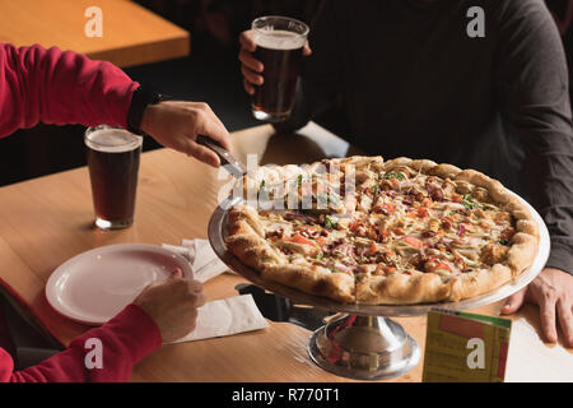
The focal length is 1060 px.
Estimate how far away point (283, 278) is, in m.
1.160
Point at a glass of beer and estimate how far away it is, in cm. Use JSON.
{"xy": [278, 65], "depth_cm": 157.3}
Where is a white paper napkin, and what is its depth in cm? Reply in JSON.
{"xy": [227, 318], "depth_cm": 130.1}
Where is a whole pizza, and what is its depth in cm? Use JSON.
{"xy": [381, 230], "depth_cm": 129.2}
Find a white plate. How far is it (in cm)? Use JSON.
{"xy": [108, 279], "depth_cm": 136.3}
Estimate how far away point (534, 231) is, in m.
1.266
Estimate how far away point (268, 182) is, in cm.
137.0
